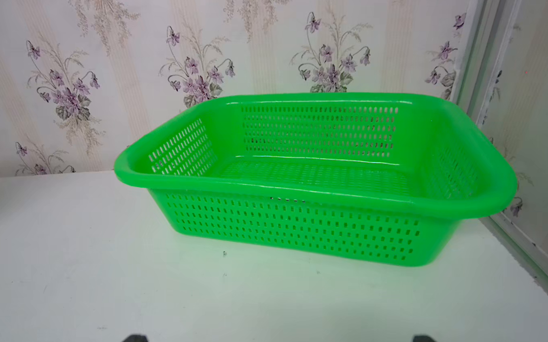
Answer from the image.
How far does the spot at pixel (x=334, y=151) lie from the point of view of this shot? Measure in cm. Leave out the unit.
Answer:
45.2
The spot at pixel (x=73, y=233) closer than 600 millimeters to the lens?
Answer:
yes
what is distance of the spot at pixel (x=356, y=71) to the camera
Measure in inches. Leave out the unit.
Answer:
18.4
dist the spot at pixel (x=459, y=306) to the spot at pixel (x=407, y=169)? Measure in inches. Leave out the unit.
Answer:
8.9
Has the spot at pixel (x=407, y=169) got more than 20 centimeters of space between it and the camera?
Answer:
yes
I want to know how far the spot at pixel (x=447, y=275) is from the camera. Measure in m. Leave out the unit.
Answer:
0.249
